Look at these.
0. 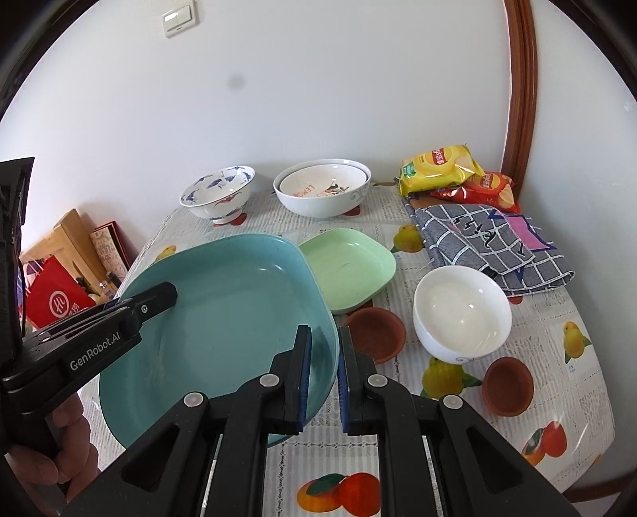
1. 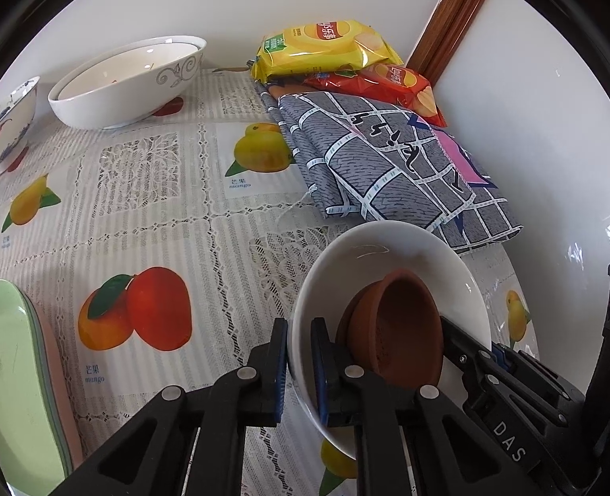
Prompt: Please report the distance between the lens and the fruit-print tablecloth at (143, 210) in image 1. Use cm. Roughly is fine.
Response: 15 centimeters from the camera.

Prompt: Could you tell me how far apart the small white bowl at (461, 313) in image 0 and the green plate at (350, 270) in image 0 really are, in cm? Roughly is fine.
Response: Around 17 centimeters, point to point.

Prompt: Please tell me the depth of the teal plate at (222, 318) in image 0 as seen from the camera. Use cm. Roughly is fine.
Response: I'd say 15 centimeters.

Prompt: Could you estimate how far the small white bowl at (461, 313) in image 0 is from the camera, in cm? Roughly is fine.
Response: Approximately 27 centimeters.

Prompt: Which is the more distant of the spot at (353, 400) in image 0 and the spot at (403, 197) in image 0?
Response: the spot at (403, 197) in image 0

